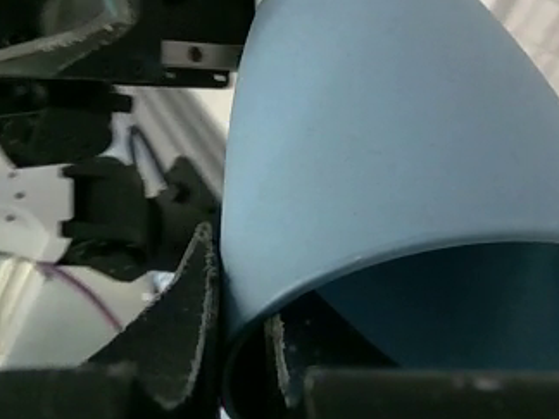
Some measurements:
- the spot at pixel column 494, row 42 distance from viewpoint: 5.2 in.
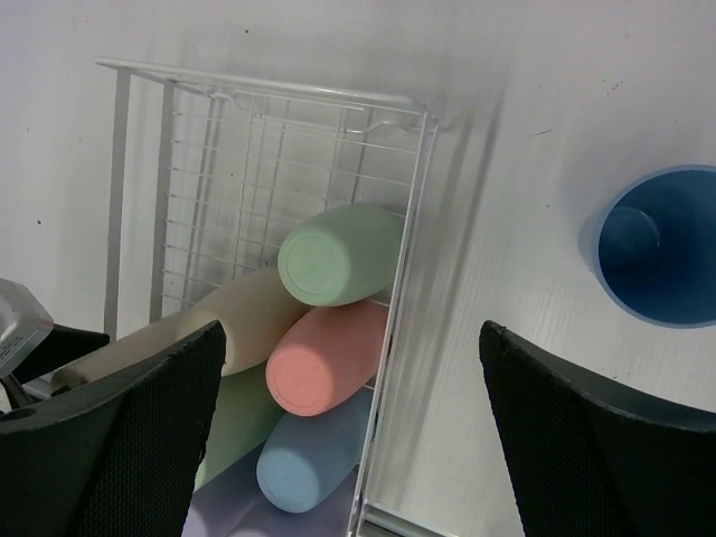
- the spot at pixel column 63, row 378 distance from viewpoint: 12.9 in.
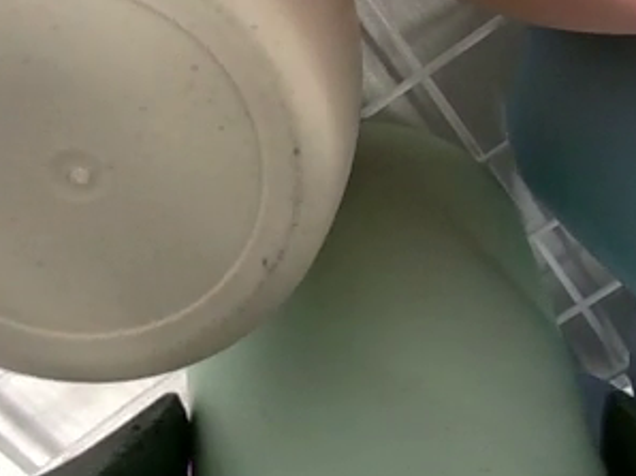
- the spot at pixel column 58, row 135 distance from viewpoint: 3.3 in.
